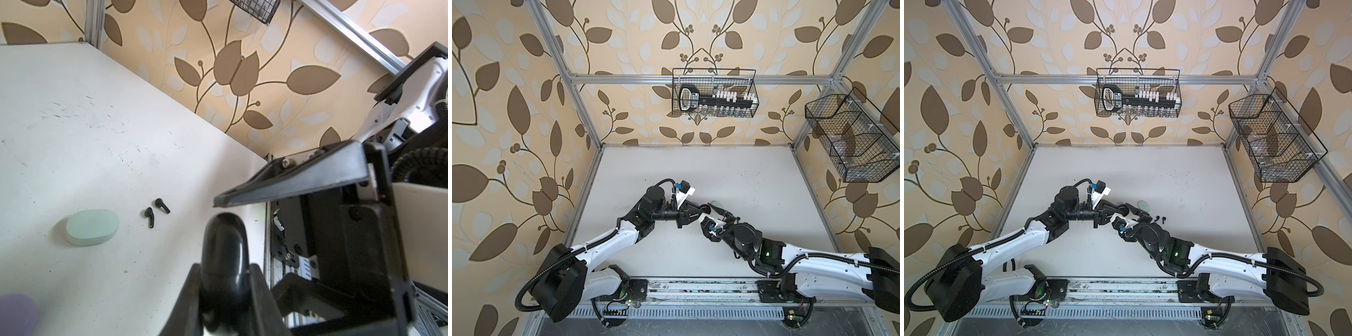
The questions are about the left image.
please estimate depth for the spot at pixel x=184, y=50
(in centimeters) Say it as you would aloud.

Sixty-two centimetres

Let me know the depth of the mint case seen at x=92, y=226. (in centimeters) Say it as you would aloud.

Twenty-five centimetres

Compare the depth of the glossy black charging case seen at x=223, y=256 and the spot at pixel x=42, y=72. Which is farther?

The spot at pixel x=42, y=72

